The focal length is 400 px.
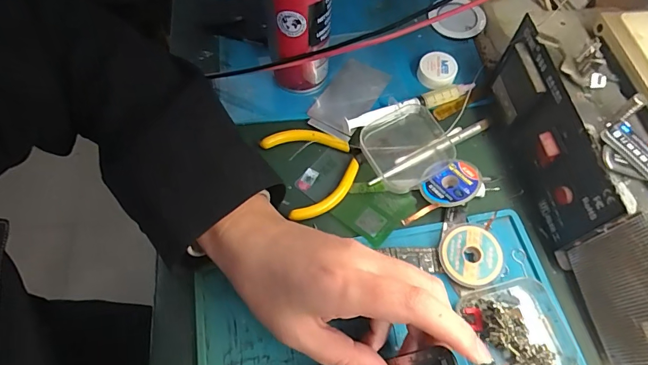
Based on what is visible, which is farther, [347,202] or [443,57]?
[443,57]

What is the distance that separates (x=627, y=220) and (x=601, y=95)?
83mm

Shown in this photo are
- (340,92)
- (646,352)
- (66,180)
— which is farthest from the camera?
(66,180)

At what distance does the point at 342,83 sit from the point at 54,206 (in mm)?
1036

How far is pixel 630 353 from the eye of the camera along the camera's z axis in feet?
0.811

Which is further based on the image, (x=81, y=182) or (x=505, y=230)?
(x=81, y=182)

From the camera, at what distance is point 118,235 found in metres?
1.143

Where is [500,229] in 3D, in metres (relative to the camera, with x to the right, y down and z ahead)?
(0.135, 0.036, 0.307)

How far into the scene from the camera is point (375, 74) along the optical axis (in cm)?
37.1

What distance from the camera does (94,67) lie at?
0.861 ft

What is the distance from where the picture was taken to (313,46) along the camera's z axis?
1.049 ft

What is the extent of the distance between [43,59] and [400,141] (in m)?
0.258

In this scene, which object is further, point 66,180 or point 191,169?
point 66,180

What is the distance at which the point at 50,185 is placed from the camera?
105.1 centimetres

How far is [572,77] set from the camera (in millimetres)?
266

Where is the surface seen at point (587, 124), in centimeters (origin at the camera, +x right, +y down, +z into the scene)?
(16.5, -3.6, 25.2)

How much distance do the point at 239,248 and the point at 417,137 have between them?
181 mm

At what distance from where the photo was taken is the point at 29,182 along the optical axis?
103.7cm

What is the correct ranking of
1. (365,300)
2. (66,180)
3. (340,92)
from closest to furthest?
(365,300)
(340,92)
(66,180)

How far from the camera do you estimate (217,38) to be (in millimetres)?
389

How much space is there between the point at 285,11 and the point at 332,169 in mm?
124

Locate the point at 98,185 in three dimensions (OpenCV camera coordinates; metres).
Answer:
(-0.606, 0.008, 1.080)

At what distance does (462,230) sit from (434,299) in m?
0.101
